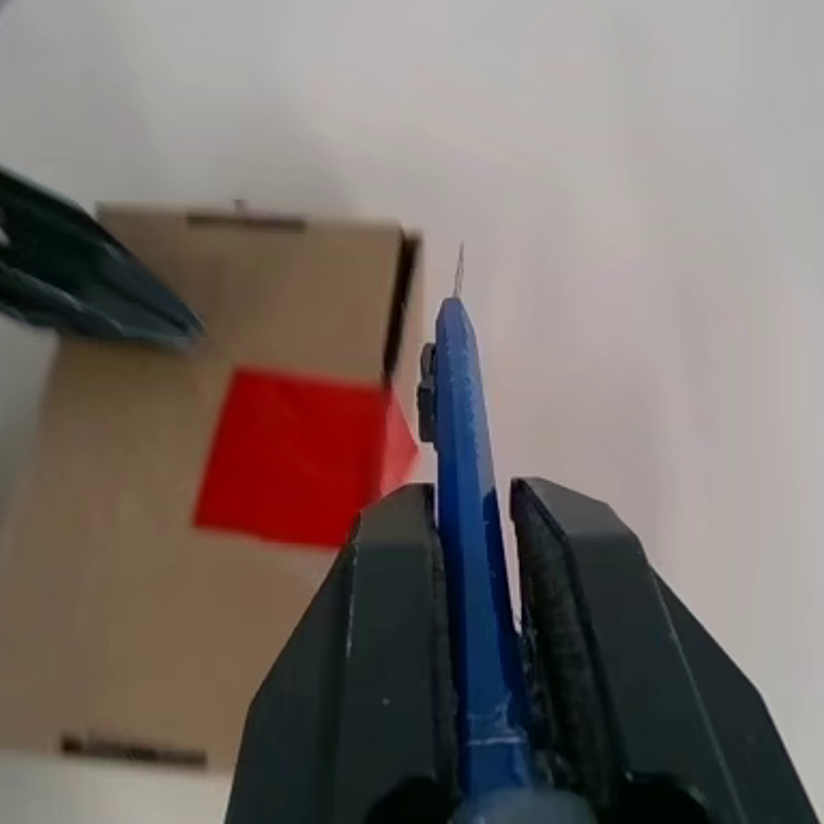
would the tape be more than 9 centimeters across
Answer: Nope.
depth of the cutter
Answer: From the viewpoint of this photo, the cutter is 8.5 centimeters away.
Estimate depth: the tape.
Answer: The depth of the tape is 20.9 centimeters.
